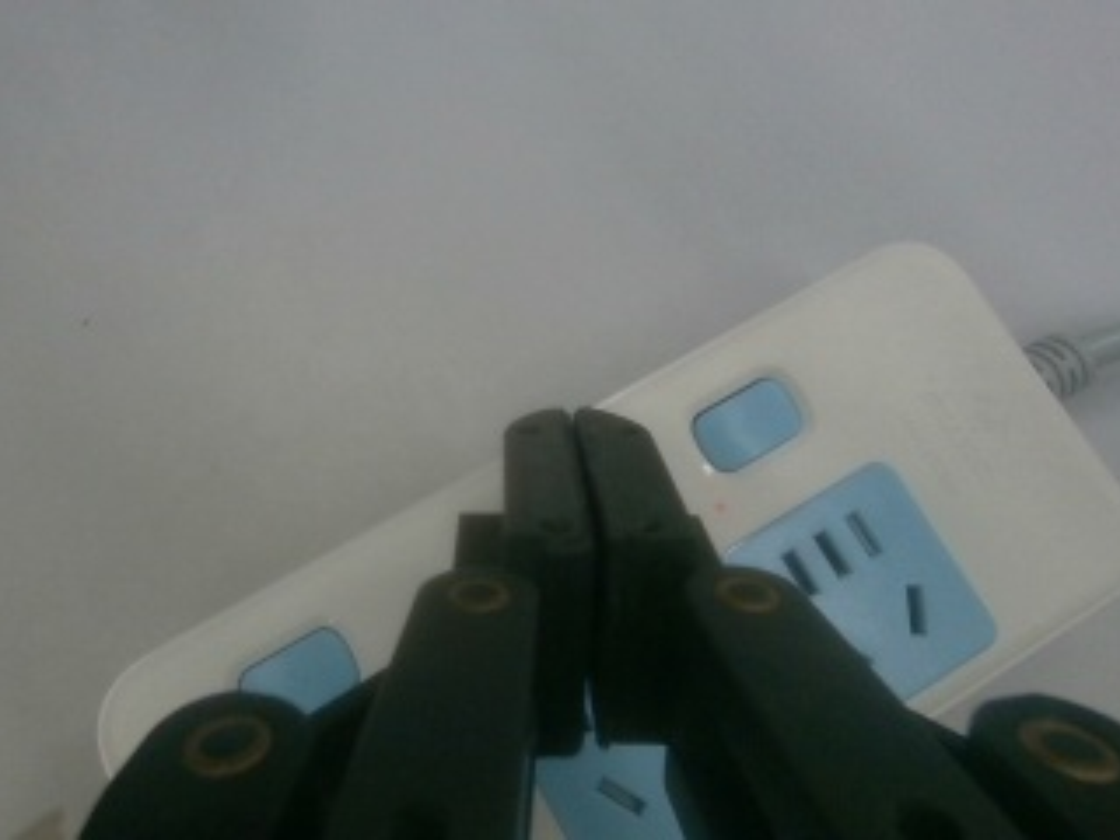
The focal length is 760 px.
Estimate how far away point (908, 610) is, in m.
0.12
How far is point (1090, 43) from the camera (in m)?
0.18
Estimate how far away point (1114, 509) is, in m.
0.13
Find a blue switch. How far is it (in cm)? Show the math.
Pixel: (747, 425)
Endpoints: (702, 451), (793, 399)
Span in pixels = sqrt((793 - 702)^2 + (451 - 399)^2) = 105 px
Physical span ≈ 1.8 cm
Distance from the camera = focal length * physical span / span in pixels = 760 * 1.8 / 105 = 13.0 cm
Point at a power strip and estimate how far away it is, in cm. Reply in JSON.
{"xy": [887, 470], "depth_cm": 12.6}
